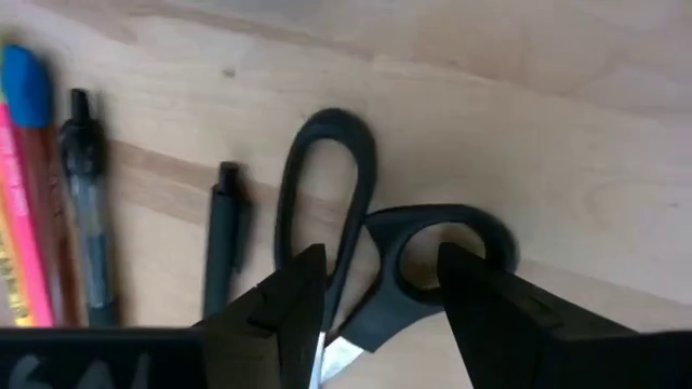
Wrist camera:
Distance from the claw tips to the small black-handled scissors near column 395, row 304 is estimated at 1.7 cm.
